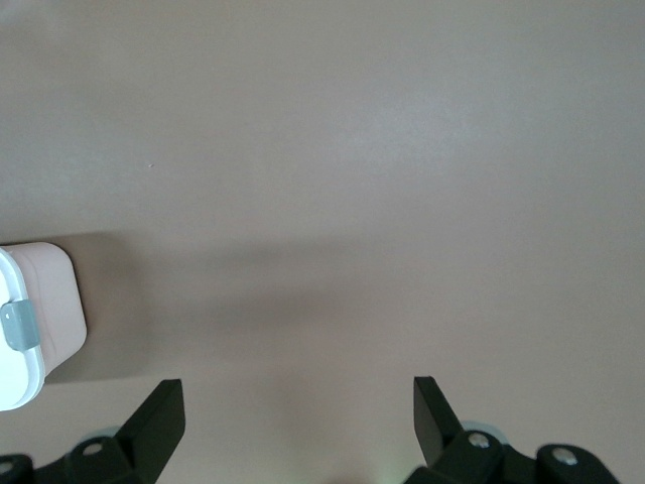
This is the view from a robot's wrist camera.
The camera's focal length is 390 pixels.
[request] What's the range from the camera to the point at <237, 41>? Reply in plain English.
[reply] The distance between the camera and the point at <237, 41> comes out to 56.9 centimeters.
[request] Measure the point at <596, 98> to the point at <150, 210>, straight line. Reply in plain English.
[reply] A string stretched from the point at <596, 98> to the point at <150, 210> would measure 68.3 centimeters.
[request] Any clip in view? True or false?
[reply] true
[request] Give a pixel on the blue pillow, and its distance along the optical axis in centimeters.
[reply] I can't find the blue pillow in this picture.
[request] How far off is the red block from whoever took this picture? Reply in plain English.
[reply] There isn't a red block in this view.
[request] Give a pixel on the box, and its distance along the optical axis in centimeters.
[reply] <46, 301>, 55.6 centimeters
